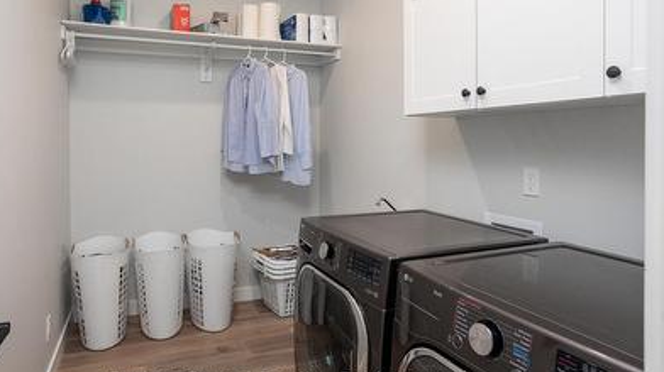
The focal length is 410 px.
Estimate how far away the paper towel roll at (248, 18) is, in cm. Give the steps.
Endpoints: (249, 3), (248, 38)
Real size: about 24.9 cm
Apparent size = sqrt((249 - 248)^2 + (38 - 3)^2) = 35 px
Depth = focal length * real size / apparent size = 410 * 24.9 / 35 = 291.7 cm
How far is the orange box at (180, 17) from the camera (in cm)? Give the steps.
Endpoints: (180, 2), (180, 31)
Real size: about 19.6 cm
Apparent size = 31 - 2 = 29 px
Depth = focal length * real size / apparent size = 410 * 19.6 / 29 = 277.1 cm
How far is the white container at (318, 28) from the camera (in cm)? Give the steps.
Endpoints: (316, 14), (317, 43)
Real size: about 20.8 cm
Apparent size = sqrt((317 - 316)^2 + (43 - 14)^2) = 29 px
Depth = focal length * real size / apparent size = 410 * 20.8 / 29 = 294.1 cm
